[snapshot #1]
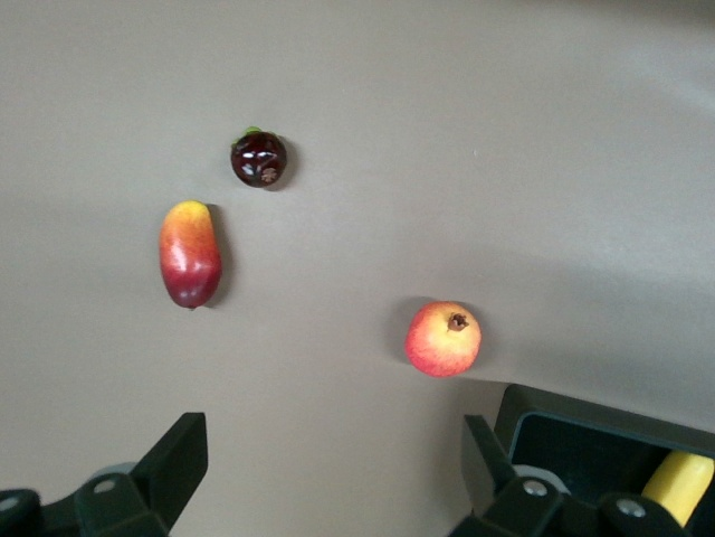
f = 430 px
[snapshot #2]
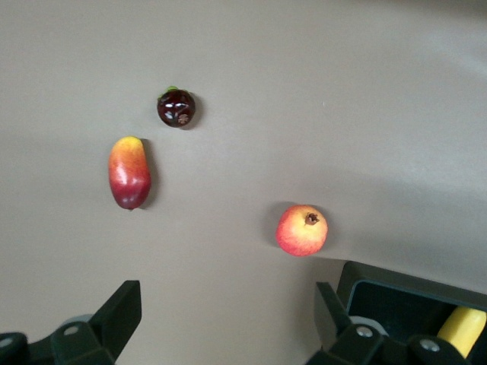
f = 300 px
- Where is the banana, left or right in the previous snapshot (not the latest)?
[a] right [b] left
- a
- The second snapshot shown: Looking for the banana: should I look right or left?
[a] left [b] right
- b
